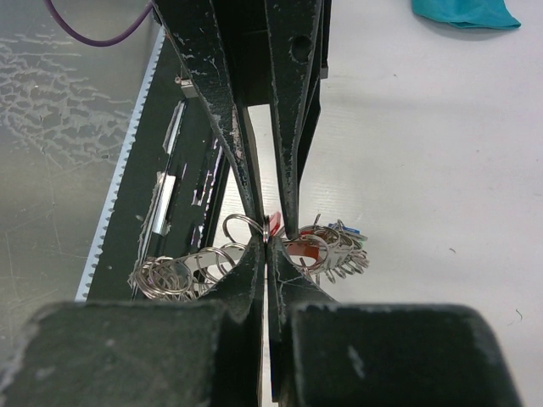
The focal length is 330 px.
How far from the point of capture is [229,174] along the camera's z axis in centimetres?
38.2

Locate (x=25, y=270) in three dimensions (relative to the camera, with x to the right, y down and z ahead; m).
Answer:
(-0.282, 0.075, 0.376)

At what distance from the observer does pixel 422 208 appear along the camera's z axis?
0.345 meters

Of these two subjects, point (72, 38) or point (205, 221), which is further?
point (72, 38)

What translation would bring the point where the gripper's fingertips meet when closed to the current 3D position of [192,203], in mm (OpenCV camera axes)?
(-88, -18, 227)

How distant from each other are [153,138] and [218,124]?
30.6cm

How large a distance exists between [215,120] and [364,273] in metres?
0.257

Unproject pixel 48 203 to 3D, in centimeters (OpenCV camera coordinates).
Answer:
(-26.9, -0.2, 39.7)

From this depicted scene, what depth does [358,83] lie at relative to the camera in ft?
1.297

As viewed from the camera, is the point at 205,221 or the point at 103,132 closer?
the point at 205,221

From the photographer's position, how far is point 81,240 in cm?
37.9

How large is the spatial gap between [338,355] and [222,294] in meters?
0.055

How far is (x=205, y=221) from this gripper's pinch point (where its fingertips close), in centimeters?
23.1

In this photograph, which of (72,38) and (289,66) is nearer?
(289,66)

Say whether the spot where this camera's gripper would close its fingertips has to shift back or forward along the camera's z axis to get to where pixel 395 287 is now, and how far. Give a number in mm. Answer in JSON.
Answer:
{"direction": "forward", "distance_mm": 177}

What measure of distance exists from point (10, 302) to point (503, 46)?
25.13 inches

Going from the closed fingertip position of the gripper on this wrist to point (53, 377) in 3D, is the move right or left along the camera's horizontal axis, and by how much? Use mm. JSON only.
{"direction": "left", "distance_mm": 18}

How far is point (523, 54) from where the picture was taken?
1.243ft

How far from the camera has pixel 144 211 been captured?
37.9cm

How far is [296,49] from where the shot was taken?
0.379 feet

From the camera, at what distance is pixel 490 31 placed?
15.45 inches

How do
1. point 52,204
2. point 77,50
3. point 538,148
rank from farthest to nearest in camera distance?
point 77,50 → point 52,204 → point 538,148

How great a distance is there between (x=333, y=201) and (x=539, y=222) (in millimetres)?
203

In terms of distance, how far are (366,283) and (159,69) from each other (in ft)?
1.200

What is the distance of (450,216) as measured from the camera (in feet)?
1.112

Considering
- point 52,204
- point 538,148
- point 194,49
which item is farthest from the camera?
point 52,204

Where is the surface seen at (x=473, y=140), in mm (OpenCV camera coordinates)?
(221, -70, 358)
